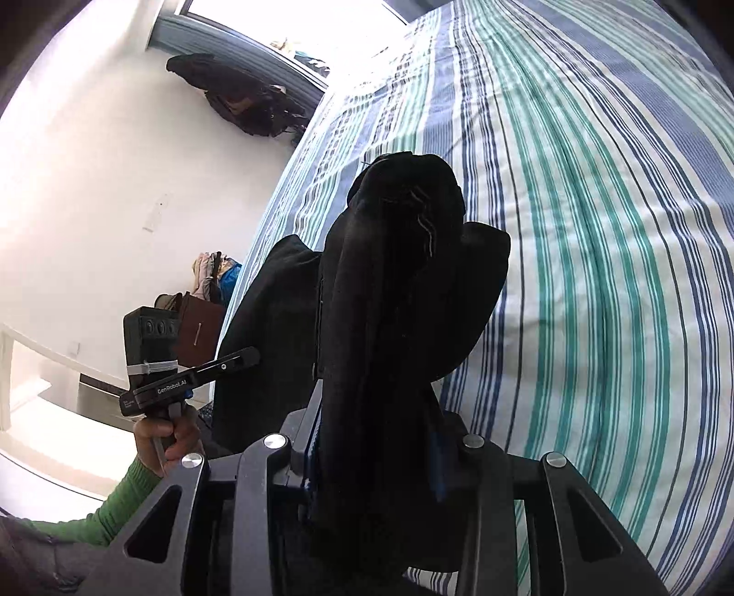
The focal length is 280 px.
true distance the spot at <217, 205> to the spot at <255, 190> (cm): 37.1
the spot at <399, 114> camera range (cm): 44.3
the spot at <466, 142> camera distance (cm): 29.1
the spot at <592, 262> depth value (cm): 15.4
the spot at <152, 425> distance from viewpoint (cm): 19.0
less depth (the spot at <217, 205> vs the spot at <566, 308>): spot at <566, 308>
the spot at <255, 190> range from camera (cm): 205.8
